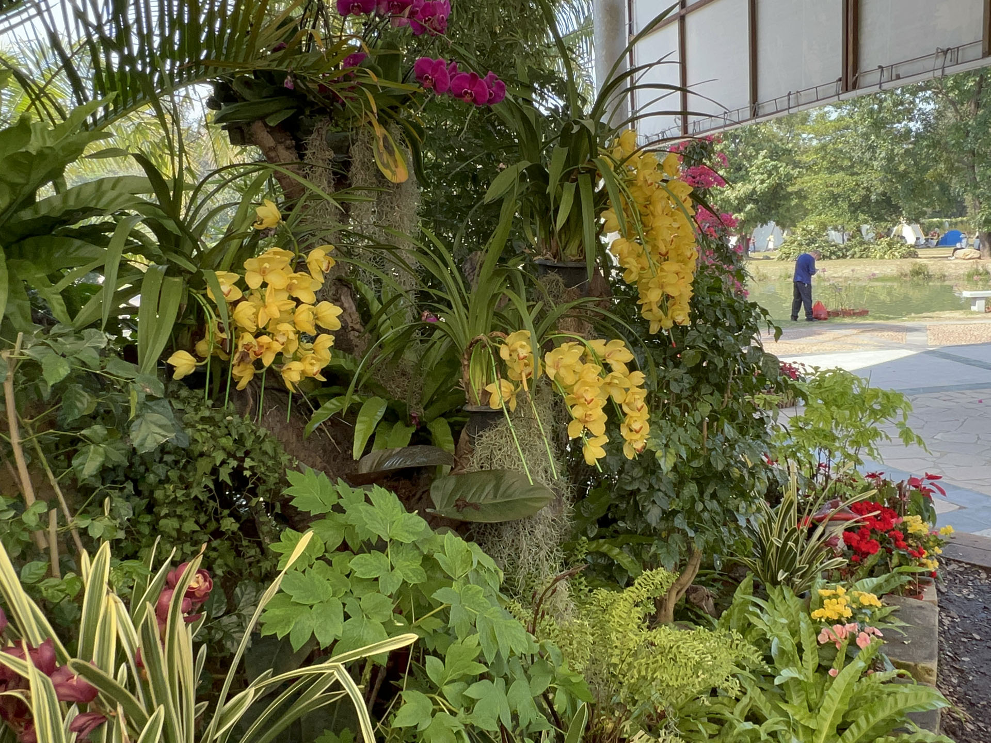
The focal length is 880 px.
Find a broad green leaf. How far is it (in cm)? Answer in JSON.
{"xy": [489, 496], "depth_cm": 216.0}
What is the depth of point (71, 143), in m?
1.840
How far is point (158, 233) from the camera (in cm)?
204.4
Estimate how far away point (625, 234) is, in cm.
234.8
